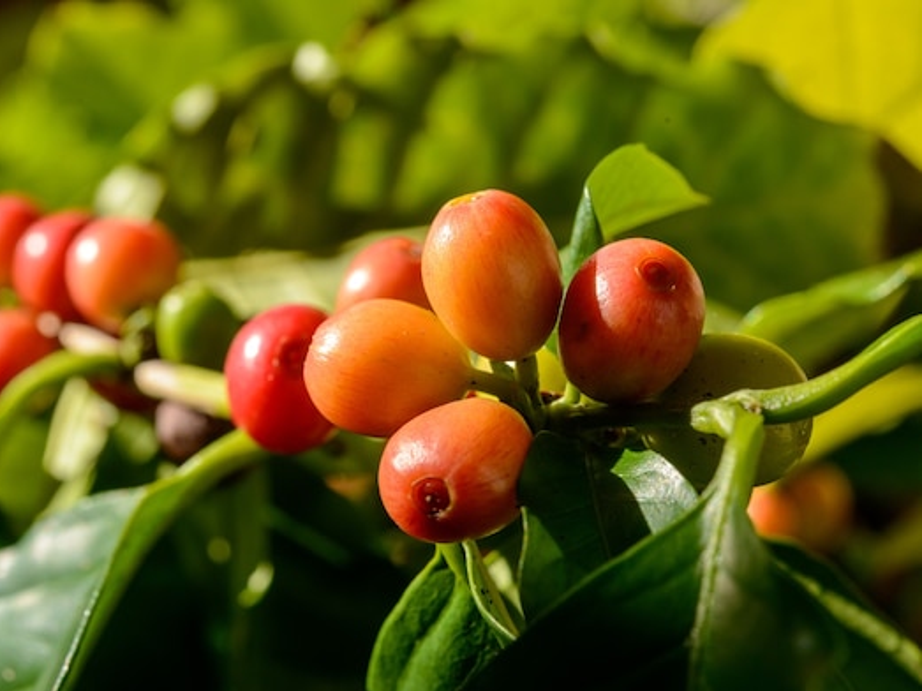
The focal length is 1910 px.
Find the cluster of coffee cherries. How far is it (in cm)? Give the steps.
Location: (464, 355)
Opposite edges: (235, 418), (700, 284)
Size in pixels = √((700 − 235)² + (418 − 284)²) = 484 px
True size ≈ 4.5 cm
Depth = focal length × true size / size in pixels = 1910 × 4.5 / 484 = 17.8 cm
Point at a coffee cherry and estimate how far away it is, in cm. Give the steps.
Location: (492, 274)
Opposite edges: (469, 194), (517, 358)
Size in pixels = √((517 − 469)² + (358 − 194)²) = 171 px
True size ≈ 1.6 cm
Depth = focal length × true size / size in pixels = 1910 × 1.6 / 171 = 17.9 cm
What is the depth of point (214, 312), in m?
0.238
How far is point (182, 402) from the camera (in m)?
0.238
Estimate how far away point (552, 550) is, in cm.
17.8
